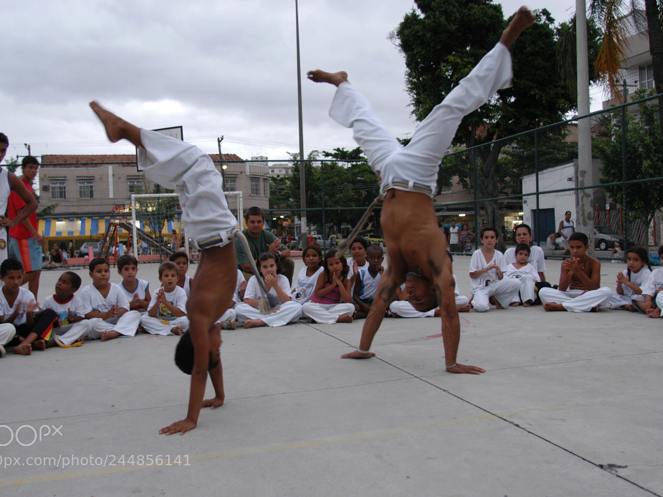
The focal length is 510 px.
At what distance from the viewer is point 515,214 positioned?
1651 centimetres

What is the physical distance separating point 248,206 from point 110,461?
29.5m

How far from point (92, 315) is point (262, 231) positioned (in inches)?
91.5

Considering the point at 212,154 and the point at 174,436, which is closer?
the point at 174,436

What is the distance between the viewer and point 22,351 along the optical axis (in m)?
4.37

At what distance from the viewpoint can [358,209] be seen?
14003mm

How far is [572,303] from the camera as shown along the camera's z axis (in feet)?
19.7

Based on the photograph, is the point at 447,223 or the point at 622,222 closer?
the point at 622,222

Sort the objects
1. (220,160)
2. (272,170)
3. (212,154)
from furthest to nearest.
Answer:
(272,170) > (212,154) > (220,160)

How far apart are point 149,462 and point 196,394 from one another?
42cm

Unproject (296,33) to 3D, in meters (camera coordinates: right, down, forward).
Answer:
(-1.52, -9.43, 22.41)

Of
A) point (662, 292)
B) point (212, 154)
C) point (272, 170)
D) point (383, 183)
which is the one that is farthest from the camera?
point (272, 170)

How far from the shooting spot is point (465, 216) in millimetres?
16393

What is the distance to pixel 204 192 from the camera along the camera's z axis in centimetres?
260

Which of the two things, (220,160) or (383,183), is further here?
(220,160)

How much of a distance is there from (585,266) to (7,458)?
6110 mm

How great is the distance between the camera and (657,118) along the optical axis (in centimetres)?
1069

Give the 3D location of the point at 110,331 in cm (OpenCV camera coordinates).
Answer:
(-222, 84, 509)

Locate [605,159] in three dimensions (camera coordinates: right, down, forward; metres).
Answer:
(6.25, -2.04, 11.81)

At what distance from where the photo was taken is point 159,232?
18060 mm

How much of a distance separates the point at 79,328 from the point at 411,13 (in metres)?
20.5

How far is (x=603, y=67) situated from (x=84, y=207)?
103 ft

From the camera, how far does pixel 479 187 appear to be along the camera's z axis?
1384cm
